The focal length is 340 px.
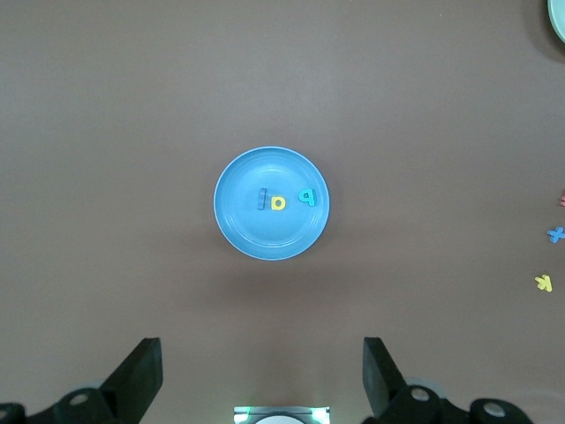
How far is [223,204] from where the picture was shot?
0.598 metres

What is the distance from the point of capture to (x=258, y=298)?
64.8 centimetres

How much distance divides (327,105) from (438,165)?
22.2 cm

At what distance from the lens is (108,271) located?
2.092 ft

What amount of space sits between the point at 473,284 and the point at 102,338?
722 millimetres

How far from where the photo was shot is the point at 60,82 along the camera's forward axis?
573 mm

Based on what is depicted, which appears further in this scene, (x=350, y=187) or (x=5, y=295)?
(x=5, y=295)

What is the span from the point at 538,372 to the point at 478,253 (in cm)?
28.7

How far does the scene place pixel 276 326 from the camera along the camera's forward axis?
0.658 m

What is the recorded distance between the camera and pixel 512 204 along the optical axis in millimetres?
612

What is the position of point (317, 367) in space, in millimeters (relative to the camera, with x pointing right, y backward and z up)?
(64, -676, -301)

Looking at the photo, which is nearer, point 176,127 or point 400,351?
point 176,127

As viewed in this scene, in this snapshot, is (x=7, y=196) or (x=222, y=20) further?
(x=7, y=196)

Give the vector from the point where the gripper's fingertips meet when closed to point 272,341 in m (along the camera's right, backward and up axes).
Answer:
(-0.015, -0.500, -0.182)

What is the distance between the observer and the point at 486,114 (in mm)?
582

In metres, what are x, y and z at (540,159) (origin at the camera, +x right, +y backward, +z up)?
(0.449, -0.596, 0.099)

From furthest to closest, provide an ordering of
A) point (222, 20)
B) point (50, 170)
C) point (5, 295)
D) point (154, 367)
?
point (5, 295), point (50, 170), point (222, 20), point (154, 367)

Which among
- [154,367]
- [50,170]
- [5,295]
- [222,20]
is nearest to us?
[154,367]

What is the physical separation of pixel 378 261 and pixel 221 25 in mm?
490

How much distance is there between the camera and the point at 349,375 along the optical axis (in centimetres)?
67.9

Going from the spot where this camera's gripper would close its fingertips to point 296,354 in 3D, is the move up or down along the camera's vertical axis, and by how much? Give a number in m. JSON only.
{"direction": "down", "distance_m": 0.210}

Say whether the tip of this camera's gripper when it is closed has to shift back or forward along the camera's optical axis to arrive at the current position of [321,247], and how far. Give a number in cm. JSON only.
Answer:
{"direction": "forward", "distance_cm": 46.4}

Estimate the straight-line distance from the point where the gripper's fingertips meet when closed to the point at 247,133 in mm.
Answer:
474

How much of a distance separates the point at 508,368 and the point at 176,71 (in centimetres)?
83.9

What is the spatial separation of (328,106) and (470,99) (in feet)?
0.789

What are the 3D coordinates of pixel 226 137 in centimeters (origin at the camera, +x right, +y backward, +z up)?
(-10.2, -59.0, 13.5)

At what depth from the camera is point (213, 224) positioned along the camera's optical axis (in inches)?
24.42
